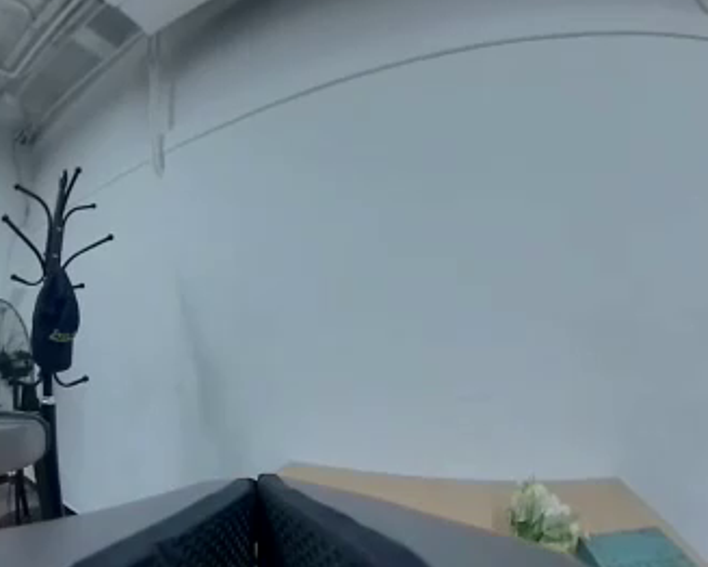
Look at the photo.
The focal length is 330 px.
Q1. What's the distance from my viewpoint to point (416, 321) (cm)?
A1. Approximately 111.0 cm.

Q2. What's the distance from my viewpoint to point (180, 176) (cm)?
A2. Approximately 153.5 cm.

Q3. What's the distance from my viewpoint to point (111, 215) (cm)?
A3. Approximately 167.8 cm.

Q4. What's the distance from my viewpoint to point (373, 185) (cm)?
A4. Approximately 123.5 cm.

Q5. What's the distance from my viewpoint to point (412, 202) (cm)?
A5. Approximately 118.4 cm.

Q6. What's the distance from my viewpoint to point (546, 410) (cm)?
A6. Approximately 95.6 cm.

